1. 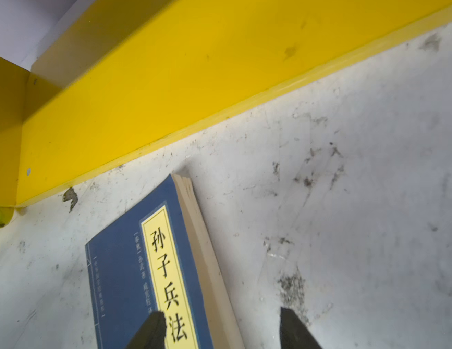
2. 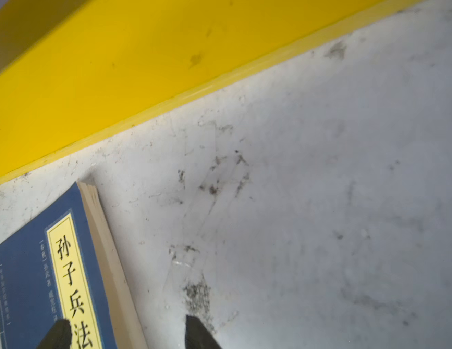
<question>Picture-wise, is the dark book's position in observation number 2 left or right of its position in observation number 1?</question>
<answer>left</answer>
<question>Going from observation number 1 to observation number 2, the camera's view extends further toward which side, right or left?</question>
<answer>right</answer>
